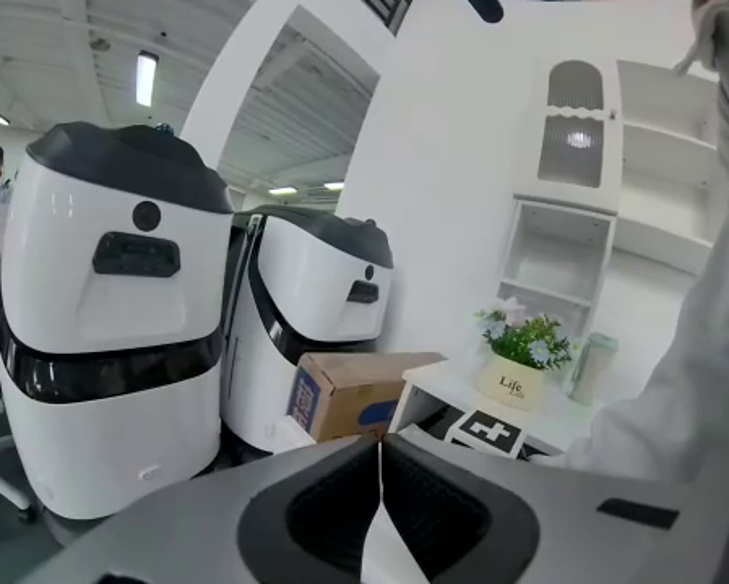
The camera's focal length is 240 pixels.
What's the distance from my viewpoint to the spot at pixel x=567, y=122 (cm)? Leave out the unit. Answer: 53.0
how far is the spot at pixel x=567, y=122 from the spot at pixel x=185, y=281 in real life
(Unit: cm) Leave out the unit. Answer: 109.5
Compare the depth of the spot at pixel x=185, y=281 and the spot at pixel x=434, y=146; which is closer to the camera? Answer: spot at pixel x=185, y=281
